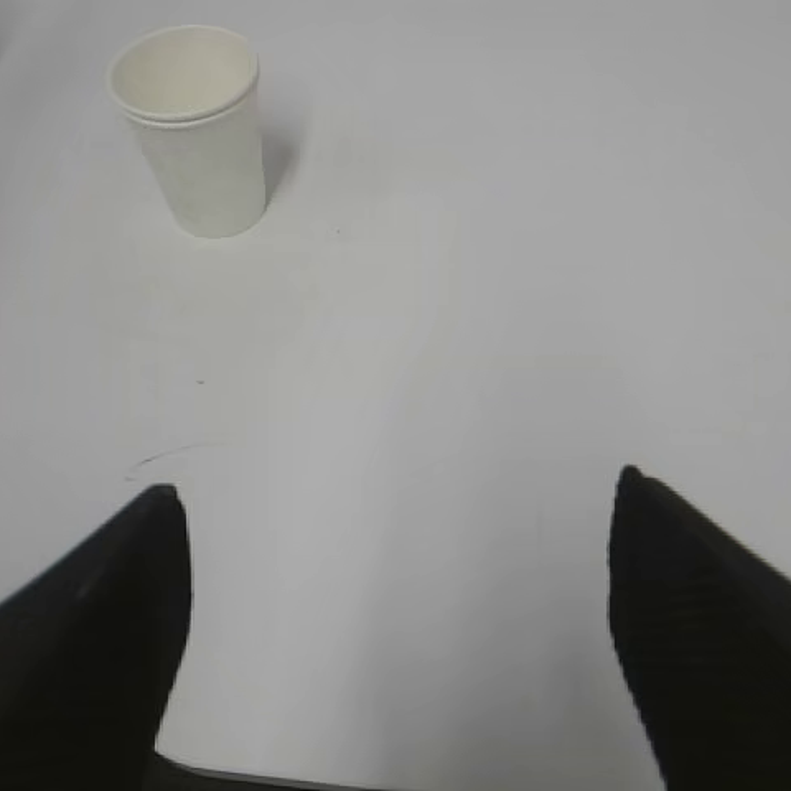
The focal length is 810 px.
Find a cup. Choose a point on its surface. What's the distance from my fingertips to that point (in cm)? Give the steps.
Where the fingertips would meet: at (401, 535), depth ~ 12.1 cm
Cup: at (191, 127), depth ~ 37.4 cm
Ahead = object depth - fingertip depth = 37.4 - 12.1 = 25.3 cm
Right of the fingertips ~ -9.9 cm
Down from the fingertips ~ -13.5 cm
Straight-line distance = sqrt(ahead**2 + right**2 + down**2) = sqrt(25.3**2 + (-9.9)**2 + (-13.5)**2) = 30.3 cm
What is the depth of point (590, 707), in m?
0.301
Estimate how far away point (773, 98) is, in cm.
51.3
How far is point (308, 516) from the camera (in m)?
0.348
